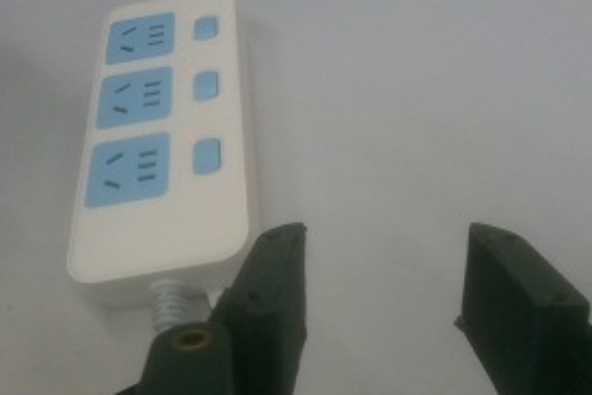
In camera coordinates, the power strip has a depth of 180 mm.
The power strip is roughly 72 mm across.
